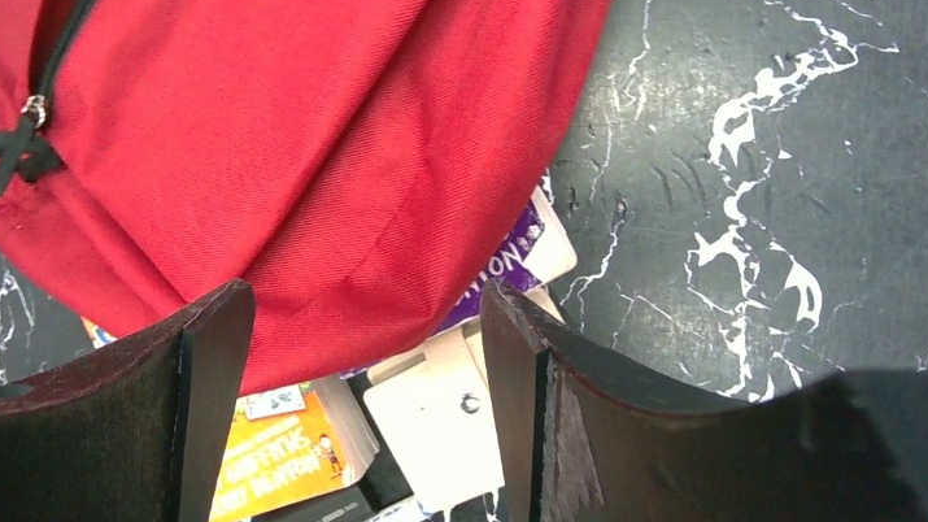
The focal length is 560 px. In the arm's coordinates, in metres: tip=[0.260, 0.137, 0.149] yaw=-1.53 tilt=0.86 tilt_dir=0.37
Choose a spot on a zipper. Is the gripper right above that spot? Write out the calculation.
Zipper: at (22, 149)
Where the gripper would land: (433, 259)
Error right in the image ≈ -0.210 m
Error up in the image ≈ 0.047 m
Image right, in the arm's axes = (cos(yaw), sin(yaw)) = (cos(-1.53), sin(-1.53)) = (0.041, -0.999)
Image up, in the arm's axes = (-sin(yaw), cos(yaw)) = (0.999, 0.041)
Move = error right × image right + error up × image up = -0.210 × (0.041, -0.999) + 0.047 × (0.999, 0.041) = (0.038, 0.212) m
Target = tip + move = (0.260, 0.137) + (0.038, 0.212) = (0.298, 0.349) m
Length of the move = √(0.038² + 0.212²) = 0.215 m
Lined up (within 0.02 m)? 0.215 ≥ 0.02, so no
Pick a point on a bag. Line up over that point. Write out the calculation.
Bag: at (275, 85)
Where the gripper would land: (433, 259)
Error right in the image ≈ -0.072 m
Error up in the image ≈ 0.071 m
Image right, in the arm's axes = (cos(yaw), sin(yaw)) = (cos(-1.53), sin(-1.53)) = (0.041, -0.999)
Image up, in the arm's axes = (-sin(yaw), cos(yaw)) = (0.999, 0.041)
Move = error right × image right + error up × image up = -0.072 × (0.041, -0.999) + 0.071 × (0.999, 0.041) = (0.068, 0.075) m
Target = tip + move = (0.260, 0.137) + (0.068, 0.075) = (0.328, 0.212) m
Length of the move = √(0.068² + 0.075²) = 0.101 m
Lined up to begin with (within 0.02 m)? 0.101 ≥ 0.02, so no
